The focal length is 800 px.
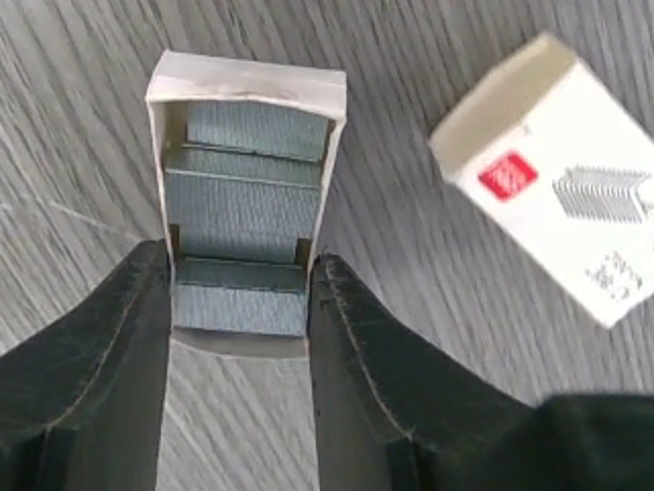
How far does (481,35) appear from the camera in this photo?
0.496 feet

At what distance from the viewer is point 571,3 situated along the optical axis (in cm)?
15.1

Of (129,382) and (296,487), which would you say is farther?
(296,487)

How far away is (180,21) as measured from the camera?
14.1cm

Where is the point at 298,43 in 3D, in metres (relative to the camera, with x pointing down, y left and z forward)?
(-0.038, 0.005, 0.146)

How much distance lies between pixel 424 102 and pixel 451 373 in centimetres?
7.9

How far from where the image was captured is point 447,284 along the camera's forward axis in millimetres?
179

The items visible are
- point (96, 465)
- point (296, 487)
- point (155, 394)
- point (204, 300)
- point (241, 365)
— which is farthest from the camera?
point (296, 487)

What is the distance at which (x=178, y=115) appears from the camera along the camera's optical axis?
12.1 centimetres

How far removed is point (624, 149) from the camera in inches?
5.82

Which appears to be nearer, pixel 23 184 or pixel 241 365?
pixel 23 184

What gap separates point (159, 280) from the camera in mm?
125

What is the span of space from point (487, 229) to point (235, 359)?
0.06 meters

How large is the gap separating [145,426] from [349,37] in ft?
0.26

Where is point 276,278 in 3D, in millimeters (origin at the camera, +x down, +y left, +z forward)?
(5, 9, 140)

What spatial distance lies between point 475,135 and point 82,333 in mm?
83

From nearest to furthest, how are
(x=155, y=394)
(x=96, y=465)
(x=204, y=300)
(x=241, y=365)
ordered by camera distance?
1. (x=96, y=465)
2. (x=155, y=394)
3. (x=204, y=300)
4. (x=241, y=365)

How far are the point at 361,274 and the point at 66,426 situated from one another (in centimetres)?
11.0

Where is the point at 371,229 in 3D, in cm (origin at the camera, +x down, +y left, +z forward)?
(-0.4, -0.9, 16.9)

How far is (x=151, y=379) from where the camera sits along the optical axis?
110 millimetres

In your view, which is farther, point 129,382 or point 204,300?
point 204,300

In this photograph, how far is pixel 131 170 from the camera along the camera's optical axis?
0.15 meters

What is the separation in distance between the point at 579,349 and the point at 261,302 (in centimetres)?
9.0
